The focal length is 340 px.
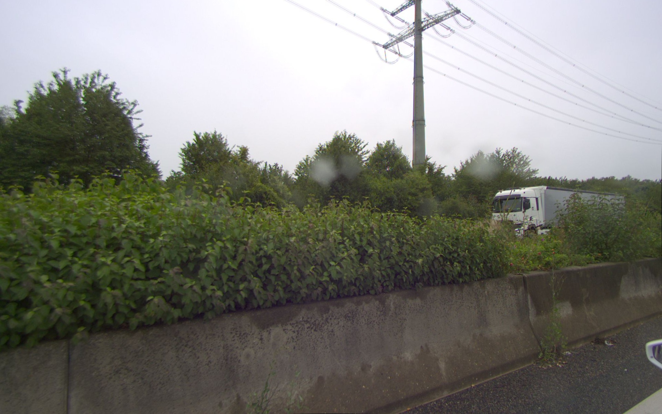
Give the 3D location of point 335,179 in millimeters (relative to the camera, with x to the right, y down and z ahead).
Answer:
(166, -2362, 27979)

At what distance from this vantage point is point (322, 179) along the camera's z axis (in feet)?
92.3

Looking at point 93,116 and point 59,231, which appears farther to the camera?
point 93,116

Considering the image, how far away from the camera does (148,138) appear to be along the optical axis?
2712cm

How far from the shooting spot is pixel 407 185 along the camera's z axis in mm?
30965

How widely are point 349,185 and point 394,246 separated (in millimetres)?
25800

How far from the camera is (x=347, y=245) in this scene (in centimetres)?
295

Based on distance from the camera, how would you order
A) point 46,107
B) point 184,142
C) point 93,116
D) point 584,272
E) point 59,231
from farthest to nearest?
1. point 184,142
2. point 93,116
3. point 46,107
4. point 584,272
5. point 59,231

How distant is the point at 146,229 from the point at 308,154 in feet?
112

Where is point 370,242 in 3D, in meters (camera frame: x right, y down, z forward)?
(0.33, 0.28, 2.99)

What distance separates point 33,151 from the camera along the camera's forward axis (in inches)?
921

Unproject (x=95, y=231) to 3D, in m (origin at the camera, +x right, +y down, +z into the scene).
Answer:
(-1.48, 0.13, 2.12)

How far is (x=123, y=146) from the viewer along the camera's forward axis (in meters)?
23.7

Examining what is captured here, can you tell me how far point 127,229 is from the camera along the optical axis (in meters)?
2.07

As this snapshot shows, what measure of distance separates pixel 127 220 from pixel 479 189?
4727 centimetres

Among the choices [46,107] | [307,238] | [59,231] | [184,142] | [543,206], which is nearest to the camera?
[59,231]

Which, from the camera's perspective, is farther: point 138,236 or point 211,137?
point 211,137

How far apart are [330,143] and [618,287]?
2467 cm

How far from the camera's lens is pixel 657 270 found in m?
5.67

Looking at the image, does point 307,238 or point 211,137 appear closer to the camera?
point 307,238

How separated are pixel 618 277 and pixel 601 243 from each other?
21.0 inches

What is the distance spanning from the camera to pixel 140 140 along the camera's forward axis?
2687 centimetres

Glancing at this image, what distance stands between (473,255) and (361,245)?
1.11 m
